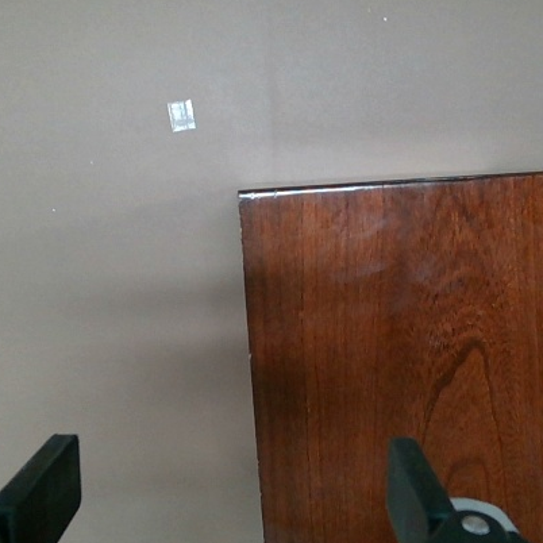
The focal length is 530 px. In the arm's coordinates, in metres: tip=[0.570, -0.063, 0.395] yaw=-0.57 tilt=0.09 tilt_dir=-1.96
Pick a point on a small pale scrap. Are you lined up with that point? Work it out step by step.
Small pale scrap: at (180, 111)
Spot straight below the gripper: (247, 299)
Gap right in the image: about -0.070 m
Gap up in the image: about 0.144 m
Image right, in the arm's axes = (cos(yaw), sin(yaw)) = (cos(-0.57), sin(-0.57)) = (0.842, -0.540)
Image up, in the arm's axes = (-sin(yaw), cos(yaw)) = (0.540, 0.842)
Move = gap right * image right + gap up * image up = -0.070 * (0.842, -0.540) + 0.144 * (0.540, 0.842) = (0.019, 0.159) m
New position = tip + move = (0.570, -0.063) + (0.019, 0.159) = (0.589, 0.096) m
Distance to move = sqrt(0.019^2 + 0.159^2) = 0.160 m
Lined up (within 0.02 m)? 0.160 >= 0.02, so no
